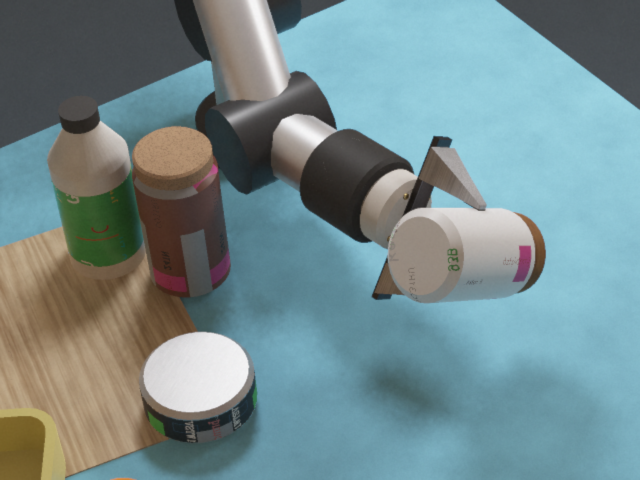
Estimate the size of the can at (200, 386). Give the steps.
Real size ≈ 8.3 cm
Opposite edges: (142, 399), (254, 376)
Apparent size = √((254 - 142)² + (399 - 376)²) = 114 px
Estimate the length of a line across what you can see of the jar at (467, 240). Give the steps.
Real size ≈ 6.4 cm
Opposite edges: (467, 208), (467, 300)
Apparent size = 300 - 208 = 92 px
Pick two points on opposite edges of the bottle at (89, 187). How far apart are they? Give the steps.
Real size ≈ 6.0 cm
Opposite edges: (55, 195), (131, 179)
Apparent size = √((131 - 55)² + (195 - 179)²) = 78 px
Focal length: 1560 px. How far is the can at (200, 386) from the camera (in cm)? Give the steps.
Distance from the camera = focal length × real size / apparent size = 1560 × 8.3 / 114 = 113.6 cm
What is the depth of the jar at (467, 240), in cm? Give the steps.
Distance from the camera = focal length × real size / apparent size = 1560 × 6.4 / 92 = 108.5 cm
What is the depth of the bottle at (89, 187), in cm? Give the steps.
Distance from the camera = focal length × real size / apparent size = 1560 × 6.0 / 78 = 120.0 cm
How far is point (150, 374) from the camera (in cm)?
114.2
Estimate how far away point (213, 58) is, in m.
1.220
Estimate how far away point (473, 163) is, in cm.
134.4
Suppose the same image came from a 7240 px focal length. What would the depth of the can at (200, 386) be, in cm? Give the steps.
Distance from the camera = focal length × real size / apparent size = 7240 × 8.3 / 114 = 527.1 cm
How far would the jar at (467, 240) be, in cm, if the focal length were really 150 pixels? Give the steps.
Distance from the camera = focal length × real size / apparent size = 150 × 6.4 / 92 = 10.4 cm
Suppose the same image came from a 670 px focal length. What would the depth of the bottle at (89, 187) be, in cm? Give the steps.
Distance from the camera = focal length × real size / apparent size = 670 × 6.0 / 78 = 51.5 cm
